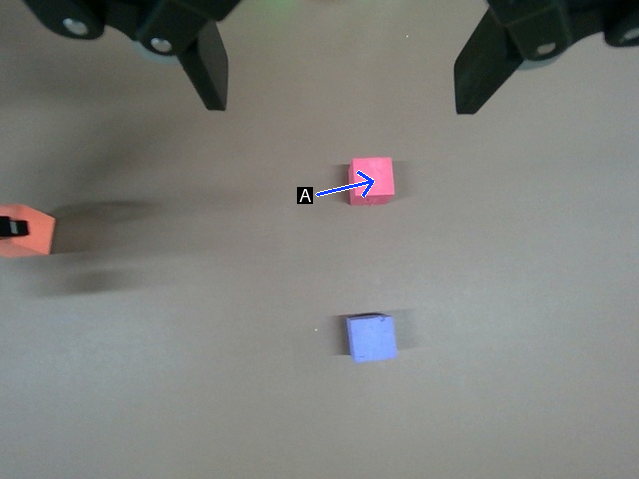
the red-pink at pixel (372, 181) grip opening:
7 cm
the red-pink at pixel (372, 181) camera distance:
58 cm
